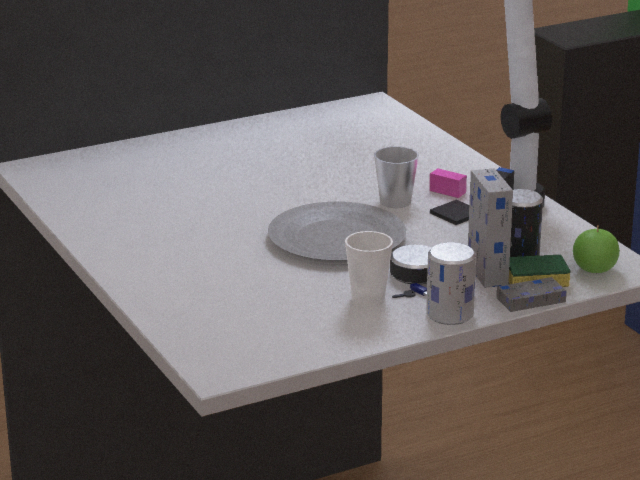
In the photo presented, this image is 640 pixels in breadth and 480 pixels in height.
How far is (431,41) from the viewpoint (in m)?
6.701

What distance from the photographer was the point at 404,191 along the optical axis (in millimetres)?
3058

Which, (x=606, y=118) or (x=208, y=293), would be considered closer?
(x=208, y=293)

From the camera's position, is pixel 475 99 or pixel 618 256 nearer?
pixel 618 256

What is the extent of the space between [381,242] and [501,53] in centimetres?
394.0

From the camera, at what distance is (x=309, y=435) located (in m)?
3.874

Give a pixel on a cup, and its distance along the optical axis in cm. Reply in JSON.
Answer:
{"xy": [396, 175], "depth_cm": 303.7}

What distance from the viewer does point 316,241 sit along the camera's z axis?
294.1cm

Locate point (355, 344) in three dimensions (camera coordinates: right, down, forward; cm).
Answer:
(5.4, 15.9, 262.1)

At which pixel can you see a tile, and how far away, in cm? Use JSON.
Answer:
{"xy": [452, 212], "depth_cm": 303.8}

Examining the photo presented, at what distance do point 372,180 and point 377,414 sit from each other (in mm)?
913

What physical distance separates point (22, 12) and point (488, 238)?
1.004 m

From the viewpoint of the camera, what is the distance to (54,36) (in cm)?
321.6

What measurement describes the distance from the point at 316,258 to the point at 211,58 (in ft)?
2.269

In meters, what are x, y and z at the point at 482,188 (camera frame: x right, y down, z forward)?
(0.258, -0.082, 2.747)

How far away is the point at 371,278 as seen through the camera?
2707 millimetres

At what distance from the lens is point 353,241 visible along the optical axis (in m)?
2.740

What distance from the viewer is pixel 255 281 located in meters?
2.813
